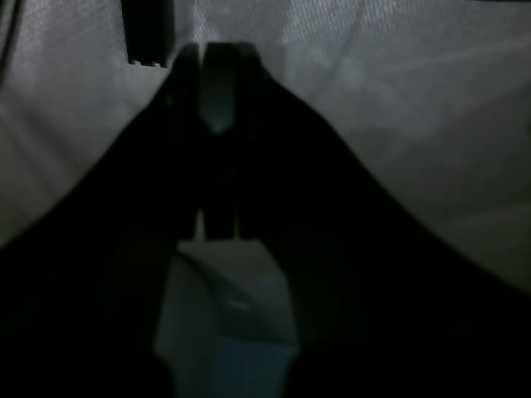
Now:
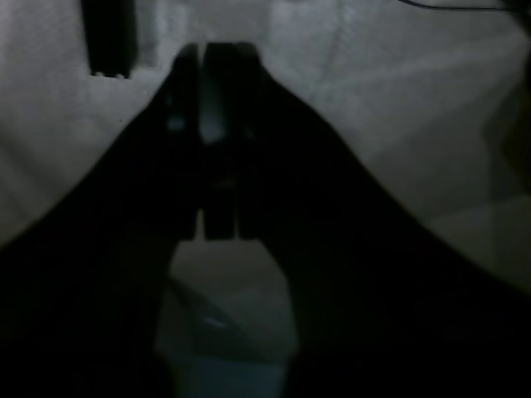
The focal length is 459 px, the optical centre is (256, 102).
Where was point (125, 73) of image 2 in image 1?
[162, 62]
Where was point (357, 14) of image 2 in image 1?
[398, 5]
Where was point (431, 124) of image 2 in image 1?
[469, 117]
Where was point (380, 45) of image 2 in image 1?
[421, 37]
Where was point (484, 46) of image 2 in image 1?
[529, 39]
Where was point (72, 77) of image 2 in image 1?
[109, 65]
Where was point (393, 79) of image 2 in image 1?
[432, 72]
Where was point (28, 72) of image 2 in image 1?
[65, 59]
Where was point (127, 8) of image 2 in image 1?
out of view
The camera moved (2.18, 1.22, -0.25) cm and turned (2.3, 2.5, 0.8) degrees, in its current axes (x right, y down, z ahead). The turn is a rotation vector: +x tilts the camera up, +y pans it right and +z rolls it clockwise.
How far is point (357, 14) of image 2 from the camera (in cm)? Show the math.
Match in image 1: (398, 5)
Lens distortion: small
Corrected for the turn = (398, 5) rotated by (-2.3, -2.5, -0.8) degrees = (374, 23)
Disparity in x = 374 - 357 = 17 px
Pixels from centre = 374 - 256 = 118 px
Depth = (focal length * move right - pixels from centre * move ahead) / disparity = (459 * 2.18 - 118 * (-0.25)) / 17 = (1000.62 - (-29.5)) / 17 = 1030.12 / 17 = 60.6 cm
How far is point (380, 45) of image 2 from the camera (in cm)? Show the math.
Match in image 1: (421, 37)
Lens distortion: small
Corrected for the turn = (421, 37) rotated by (-2.3, -2.5, -0.8) degrees = (397, 54)
Disparity in x = 397 - 380 = 17 px
Pixels from centre = 397 - 256 = 141 px
Depth = (focal length * move right - pixels from centre * move ahead) / disparity = (459 * 2.18 - 141 * (-0.25)) / 17 = (1000.62 - (-35.25)) / 17 = 1035.87 / 17 = 60.9 cm
